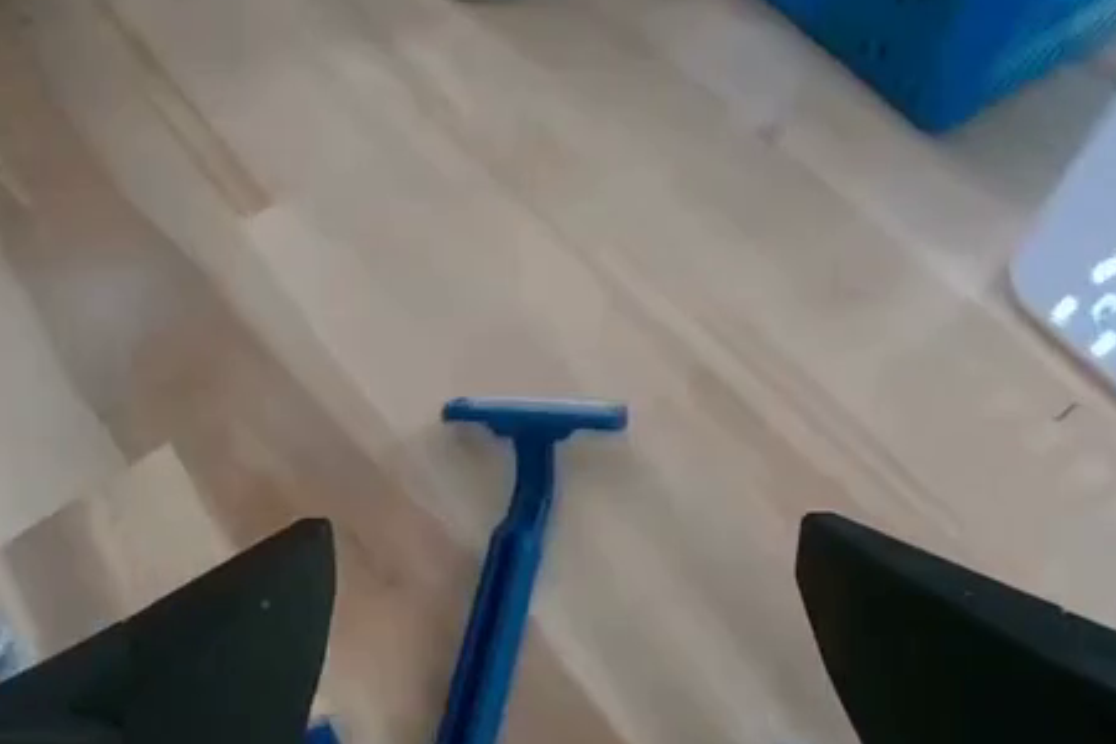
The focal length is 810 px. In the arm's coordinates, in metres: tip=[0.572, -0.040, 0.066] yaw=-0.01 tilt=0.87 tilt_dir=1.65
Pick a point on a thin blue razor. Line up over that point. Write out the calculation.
Thin blue razor: at (494, 579)
Where the gripper would land: (588, 648)
Offset right in the picture ≈ -0.018 m
Offset up in the picture ≈ 0.014 m
Picture right, in the arm's axes = (cos(yaw), sin(yaw)) = (cos(-0.01), sin(-0.01)) = (1.000, -0.010)
Picture up, in the arm's axes = (-sin(yaw), cos(yaw)) = (0.010, 1.000)
Move = offset right * picture right + offset up * picture up = -0.018 * (1.000, -0.010) + 0.014 * (0.010, 1.000) = (-0.018, 0.014) m
Target = tip + move = (0.572, -0.040) + (-0.018, 0.014) = (0.554, -0.026) m
Distance to move = sqrt((-0.018)^2 + 0.014^2) = 0.023 m
Already lined up (within 0.02 m)? 0.023 >= 0.02, so no
